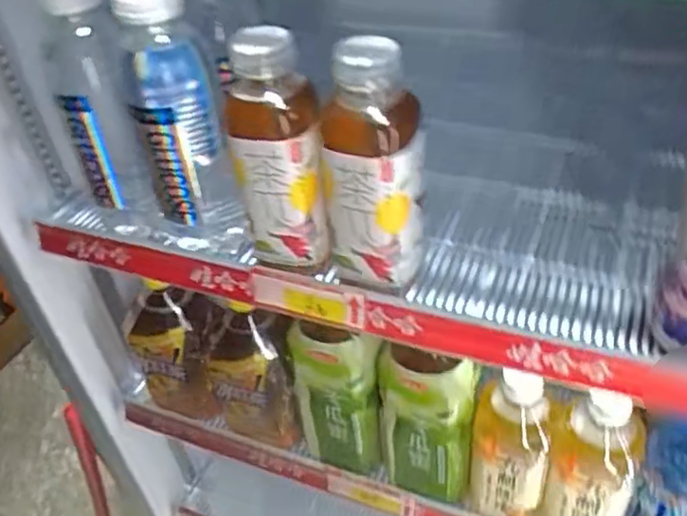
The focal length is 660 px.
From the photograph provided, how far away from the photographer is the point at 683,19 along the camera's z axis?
0.699 metres

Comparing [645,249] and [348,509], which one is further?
[348,509]

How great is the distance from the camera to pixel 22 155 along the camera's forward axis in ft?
1.940

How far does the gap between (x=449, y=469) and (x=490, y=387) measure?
11.1cm

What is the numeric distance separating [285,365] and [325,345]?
0.095 metres

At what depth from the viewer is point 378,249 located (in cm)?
45.7

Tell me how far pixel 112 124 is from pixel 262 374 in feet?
0.839

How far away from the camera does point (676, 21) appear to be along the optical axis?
70.7 centimetres

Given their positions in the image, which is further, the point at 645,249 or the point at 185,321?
the point at 185,321

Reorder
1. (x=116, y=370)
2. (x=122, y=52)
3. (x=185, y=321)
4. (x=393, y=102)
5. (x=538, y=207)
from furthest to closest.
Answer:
(x=116, y=370), (x=185, y=321), (x=538, y=207), (x=122, y=52), (x=393, y=102)

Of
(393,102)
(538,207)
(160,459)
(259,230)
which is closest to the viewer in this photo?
(393,102)

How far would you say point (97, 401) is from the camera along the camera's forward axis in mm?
768

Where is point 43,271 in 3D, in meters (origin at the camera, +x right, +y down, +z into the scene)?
(-0.290, 0.013, 0.636)

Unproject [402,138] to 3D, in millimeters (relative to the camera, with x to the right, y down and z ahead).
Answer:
(39, -79, 439)

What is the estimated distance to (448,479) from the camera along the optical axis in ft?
1.989

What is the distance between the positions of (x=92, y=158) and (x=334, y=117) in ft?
0.688

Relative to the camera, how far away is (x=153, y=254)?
0.544 meters

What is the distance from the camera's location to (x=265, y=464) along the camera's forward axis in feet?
2.266

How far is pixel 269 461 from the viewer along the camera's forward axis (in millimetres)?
687

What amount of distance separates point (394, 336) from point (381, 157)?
0.454 ft

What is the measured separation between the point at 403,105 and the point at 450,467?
1.121 ft

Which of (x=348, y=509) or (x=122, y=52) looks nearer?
(x=122, y=52)

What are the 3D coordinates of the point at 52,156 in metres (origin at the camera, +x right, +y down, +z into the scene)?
(-0.281, -0.098, 0.635)
